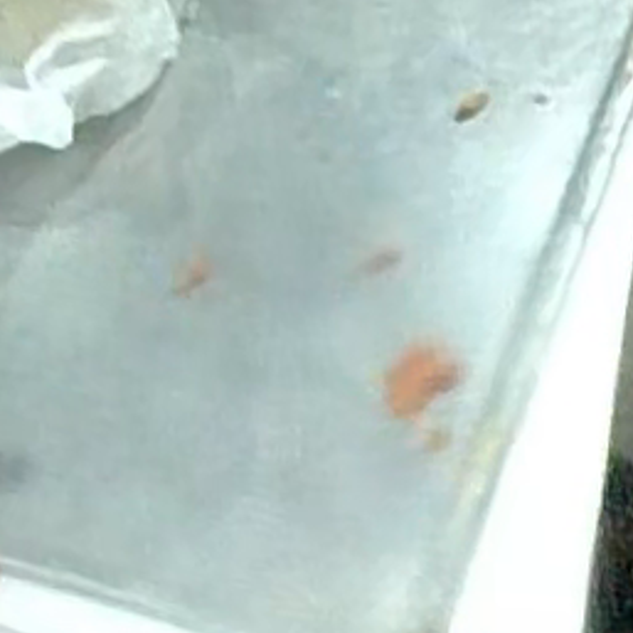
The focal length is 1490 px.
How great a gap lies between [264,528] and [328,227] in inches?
4.88

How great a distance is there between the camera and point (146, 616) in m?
0.41

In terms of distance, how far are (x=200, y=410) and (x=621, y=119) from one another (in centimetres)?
18.8

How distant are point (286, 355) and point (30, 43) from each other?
6.06 inches

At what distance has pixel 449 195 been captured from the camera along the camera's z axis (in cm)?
50.8

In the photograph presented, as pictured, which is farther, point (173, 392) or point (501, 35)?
point (501, 35)

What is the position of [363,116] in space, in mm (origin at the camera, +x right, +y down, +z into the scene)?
(17, -72, 545)

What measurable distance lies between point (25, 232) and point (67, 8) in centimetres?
8.3

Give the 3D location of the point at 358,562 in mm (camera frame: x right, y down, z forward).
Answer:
(12, 69, 413)

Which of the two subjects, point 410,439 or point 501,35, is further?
point 501,35

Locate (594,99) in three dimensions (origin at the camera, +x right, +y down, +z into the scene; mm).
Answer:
(99, -77, 539)

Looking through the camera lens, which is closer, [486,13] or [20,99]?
[20,99]

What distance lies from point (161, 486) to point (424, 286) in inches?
4.33

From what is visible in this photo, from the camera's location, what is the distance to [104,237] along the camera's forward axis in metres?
0.52

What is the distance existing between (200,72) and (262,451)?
7.34 inches

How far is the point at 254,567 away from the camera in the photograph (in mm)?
416

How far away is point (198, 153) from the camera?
1.775 feet

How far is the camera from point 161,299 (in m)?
0.50

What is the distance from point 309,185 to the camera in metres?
0.52

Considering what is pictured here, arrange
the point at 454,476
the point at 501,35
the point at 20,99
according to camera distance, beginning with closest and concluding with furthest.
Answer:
1. the point at 454,476
2. the point at 20,99
3. the point at 501,35

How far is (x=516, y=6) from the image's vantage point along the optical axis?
588 mm

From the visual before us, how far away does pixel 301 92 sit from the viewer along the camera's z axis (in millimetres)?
557

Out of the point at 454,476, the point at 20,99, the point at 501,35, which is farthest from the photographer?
the point at 501,35
